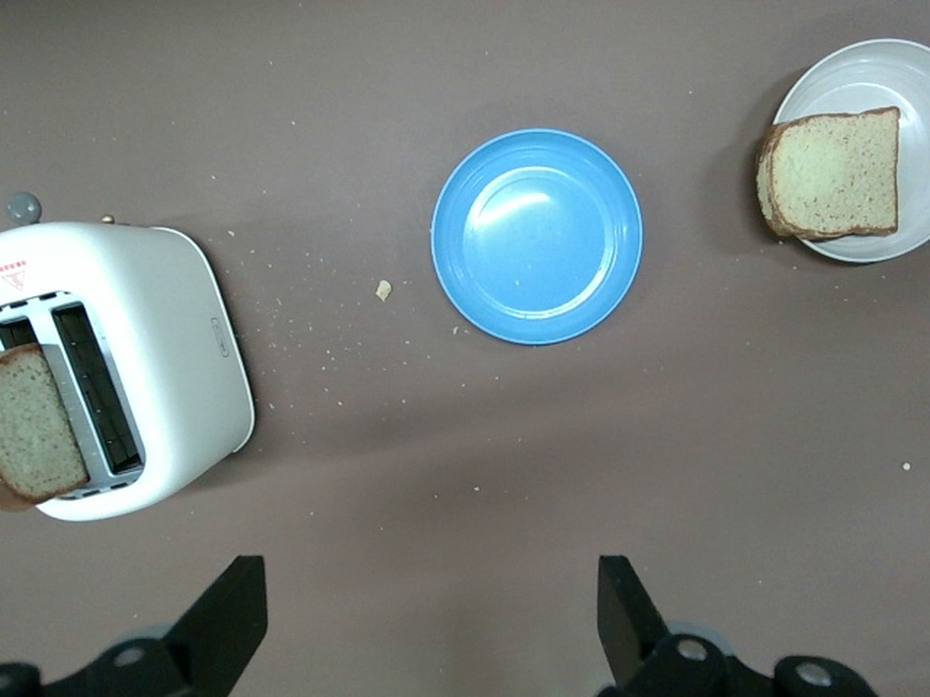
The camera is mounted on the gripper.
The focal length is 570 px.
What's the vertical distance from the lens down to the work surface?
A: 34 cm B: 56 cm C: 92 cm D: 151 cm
B: 56 cm
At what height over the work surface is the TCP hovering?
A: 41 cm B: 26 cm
A: 41 cm
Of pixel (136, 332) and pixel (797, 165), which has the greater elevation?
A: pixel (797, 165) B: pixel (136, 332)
B: pixel (136, 332)
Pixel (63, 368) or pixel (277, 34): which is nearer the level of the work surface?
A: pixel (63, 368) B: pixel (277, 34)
B: pixel (277, 34)
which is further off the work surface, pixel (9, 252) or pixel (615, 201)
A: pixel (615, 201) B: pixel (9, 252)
B: pixel (9, 252)
